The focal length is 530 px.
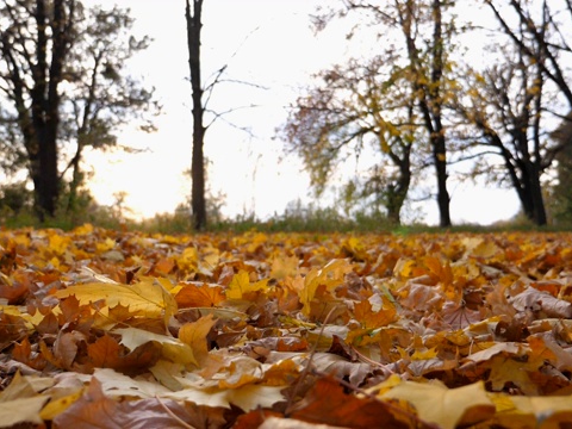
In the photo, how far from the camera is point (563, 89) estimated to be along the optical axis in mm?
13508

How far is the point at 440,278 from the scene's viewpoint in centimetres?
221

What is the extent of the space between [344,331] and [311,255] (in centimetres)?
232

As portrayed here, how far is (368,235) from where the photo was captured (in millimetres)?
8714

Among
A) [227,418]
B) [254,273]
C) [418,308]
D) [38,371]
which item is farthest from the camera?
[254,273]

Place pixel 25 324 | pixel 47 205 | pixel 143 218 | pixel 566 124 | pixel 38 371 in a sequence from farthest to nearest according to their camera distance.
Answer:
pixel 566 124
pixel 47 205
pixel 143 218
pixel 25 324
pixel 38 371

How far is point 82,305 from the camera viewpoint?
1.31m

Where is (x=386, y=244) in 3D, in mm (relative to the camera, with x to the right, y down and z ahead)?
(932, 281, 4908)

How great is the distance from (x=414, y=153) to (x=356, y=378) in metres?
24.6

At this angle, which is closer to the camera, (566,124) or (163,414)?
(163,414)

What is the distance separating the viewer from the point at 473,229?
15089 mm

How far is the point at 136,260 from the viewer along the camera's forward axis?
290 centimetres

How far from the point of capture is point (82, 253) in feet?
9.71

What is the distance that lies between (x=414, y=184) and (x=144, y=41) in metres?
16.1

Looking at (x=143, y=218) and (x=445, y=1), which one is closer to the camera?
(x=445, y=1)

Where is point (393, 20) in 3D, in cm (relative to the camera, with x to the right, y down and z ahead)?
(165, -295, 810)

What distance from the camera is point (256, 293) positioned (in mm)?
1627

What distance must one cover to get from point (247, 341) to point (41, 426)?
24.5 inches

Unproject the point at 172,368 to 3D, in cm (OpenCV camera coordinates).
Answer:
(-23, 31, 106)

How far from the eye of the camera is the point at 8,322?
1.34 m

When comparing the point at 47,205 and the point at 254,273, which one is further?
the point at 47,205

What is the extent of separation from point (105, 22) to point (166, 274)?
1936 cm

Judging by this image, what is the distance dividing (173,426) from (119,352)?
0.34 metres
